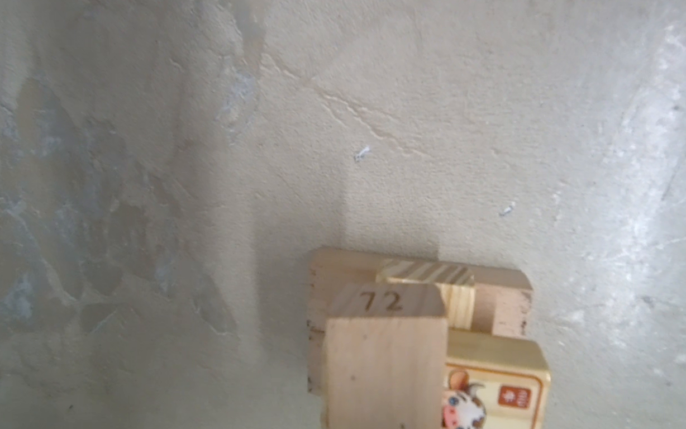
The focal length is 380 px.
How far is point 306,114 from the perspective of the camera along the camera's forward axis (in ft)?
0.433

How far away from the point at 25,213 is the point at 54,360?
0.064 metres

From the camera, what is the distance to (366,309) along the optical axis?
0.077 meters

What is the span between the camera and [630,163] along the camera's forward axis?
111mm

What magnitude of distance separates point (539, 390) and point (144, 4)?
0.546 feet

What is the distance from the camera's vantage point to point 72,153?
0.157 metres

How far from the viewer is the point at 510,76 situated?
114 mm

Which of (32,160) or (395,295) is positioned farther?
(32,160)

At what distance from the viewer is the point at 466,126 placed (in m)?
0.121

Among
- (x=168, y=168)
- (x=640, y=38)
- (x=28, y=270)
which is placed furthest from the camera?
(x=28, y=270)

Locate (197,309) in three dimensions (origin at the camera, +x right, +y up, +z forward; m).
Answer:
(-0.058, -0.036, 0.162)

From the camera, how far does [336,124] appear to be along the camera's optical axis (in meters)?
0.131

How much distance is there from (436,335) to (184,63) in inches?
4.77

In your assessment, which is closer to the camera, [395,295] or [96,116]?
[395,295]

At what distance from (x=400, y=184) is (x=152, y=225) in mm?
98

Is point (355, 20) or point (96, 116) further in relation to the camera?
point (96, 116)

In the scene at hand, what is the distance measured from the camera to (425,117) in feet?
0.404

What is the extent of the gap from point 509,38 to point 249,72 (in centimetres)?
8.6

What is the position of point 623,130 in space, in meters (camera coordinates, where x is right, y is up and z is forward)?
(0.089, 0.025, 0.110)

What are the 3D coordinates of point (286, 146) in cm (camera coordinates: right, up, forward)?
(-1.9, 2.3, 13.6)

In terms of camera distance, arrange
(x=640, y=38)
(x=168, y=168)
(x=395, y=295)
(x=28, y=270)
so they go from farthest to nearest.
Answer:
(x=28, y=270) > (x=168, y=168) > (x=640, y=38) > (x=395, y=295)

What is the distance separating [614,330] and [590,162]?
0.192ft

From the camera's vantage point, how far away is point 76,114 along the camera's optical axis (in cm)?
15.2
